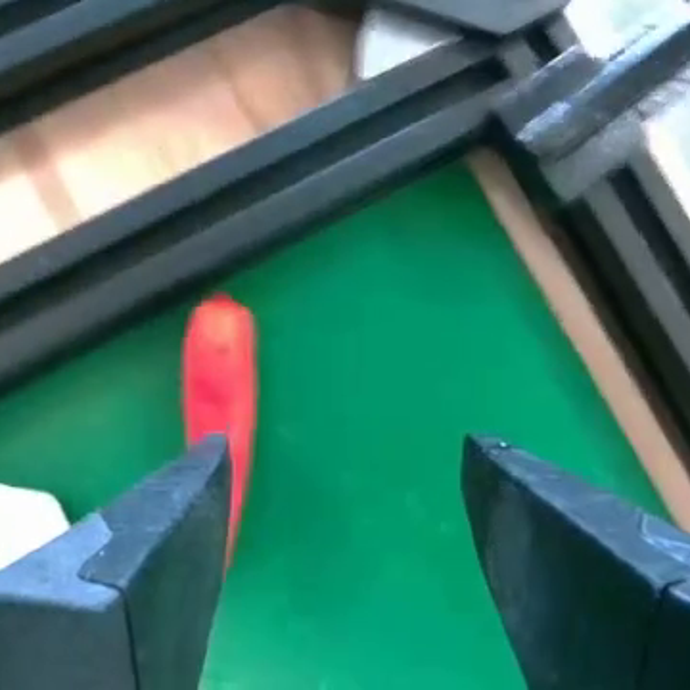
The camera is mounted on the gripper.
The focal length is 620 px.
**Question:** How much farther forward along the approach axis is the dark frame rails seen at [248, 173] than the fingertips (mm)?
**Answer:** 36 mm.

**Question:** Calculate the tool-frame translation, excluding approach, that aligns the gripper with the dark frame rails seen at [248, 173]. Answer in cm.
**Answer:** Left 1.9 cm and up 4.6 cm.

